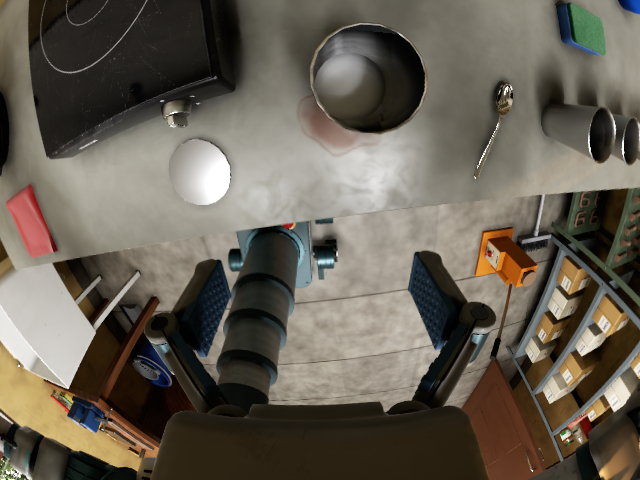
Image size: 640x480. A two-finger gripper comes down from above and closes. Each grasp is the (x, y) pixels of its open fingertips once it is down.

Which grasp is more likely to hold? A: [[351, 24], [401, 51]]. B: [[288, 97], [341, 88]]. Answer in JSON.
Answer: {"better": "B", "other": "finger_hits_object"}

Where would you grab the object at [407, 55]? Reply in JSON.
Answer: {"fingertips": [[332, 24], [348, 52]]}

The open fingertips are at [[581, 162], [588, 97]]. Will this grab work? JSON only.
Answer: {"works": true}

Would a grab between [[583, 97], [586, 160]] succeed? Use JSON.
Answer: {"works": true}

